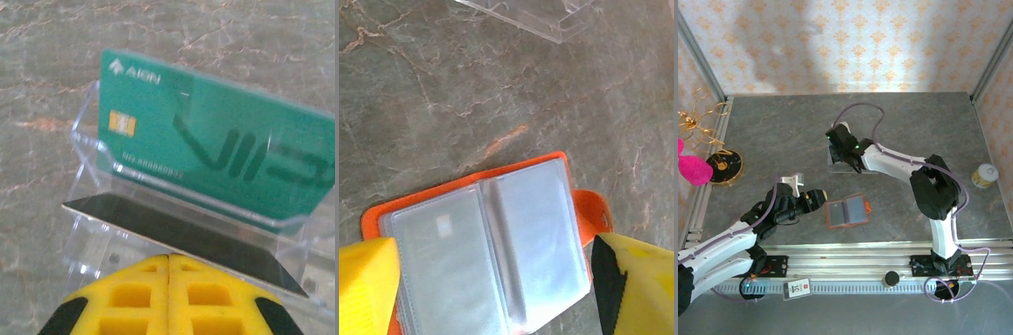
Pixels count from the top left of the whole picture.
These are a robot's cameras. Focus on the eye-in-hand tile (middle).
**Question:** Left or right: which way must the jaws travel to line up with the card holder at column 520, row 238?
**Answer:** right

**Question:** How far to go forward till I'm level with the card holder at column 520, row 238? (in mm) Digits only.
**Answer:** 92

